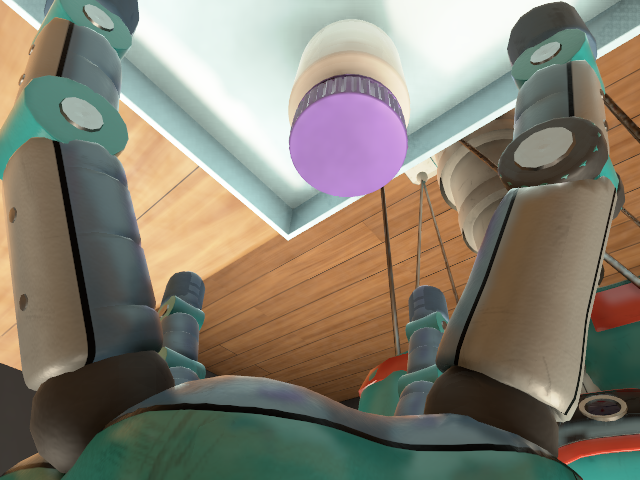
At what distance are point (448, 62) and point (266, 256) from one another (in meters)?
1.345

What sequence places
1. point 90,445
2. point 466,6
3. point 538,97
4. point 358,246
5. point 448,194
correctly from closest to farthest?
1. point 90,445
2. point 538,97
3. point 466,6
4. point 448,194
5. point 358,246

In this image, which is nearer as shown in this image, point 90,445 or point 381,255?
point 90,445

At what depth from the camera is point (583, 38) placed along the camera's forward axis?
0.069m

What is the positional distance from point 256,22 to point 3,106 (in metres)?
0.253

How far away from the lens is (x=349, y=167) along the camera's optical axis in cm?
18.7

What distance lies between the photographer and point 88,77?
0.204ft

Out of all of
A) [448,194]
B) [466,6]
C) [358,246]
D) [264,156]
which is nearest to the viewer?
[466,6]

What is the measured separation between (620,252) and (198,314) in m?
1.750

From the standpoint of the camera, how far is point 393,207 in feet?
4.393

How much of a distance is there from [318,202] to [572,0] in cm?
23.9

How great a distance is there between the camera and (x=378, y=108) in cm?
16.5

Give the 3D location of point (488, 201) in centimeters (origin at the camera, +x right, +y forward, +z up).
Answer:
(23.0, 50.4, 5.2)

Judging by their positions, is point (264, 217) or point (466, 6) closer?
point (466, 6)

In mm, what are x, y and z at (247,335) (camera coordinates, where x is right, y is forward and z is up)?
(-397, 2027, -523)

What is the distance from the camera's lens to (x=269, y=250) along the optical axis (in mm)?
1541

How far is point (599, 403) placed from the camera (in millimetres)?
223

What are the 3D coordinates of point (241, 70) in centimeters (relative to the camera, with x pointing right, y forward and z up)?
(-6.2, 29.3, 13.4)

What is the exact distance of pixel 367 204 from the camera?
1.337 m

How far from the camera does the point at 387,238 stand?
0.506 metres

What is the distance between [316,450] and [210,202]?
1.281ft

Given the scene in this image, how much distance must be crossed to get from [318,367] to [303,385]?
0.916ft

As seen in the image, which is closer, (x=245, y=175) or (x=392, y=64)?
(x=392, y=64)
